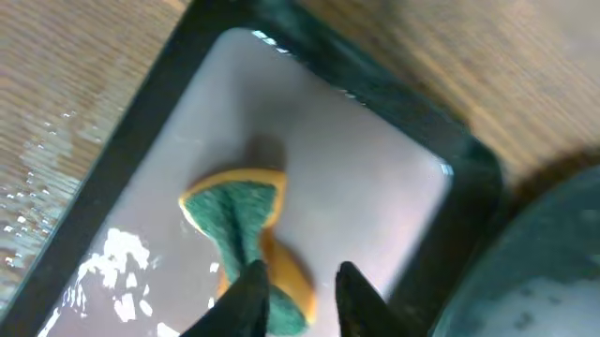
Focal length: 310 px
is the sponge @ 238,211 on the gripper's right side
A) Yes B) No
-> B
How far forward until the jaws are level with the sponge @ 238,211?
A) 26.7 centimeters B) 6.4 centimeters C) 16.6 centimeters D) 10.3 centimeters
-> B
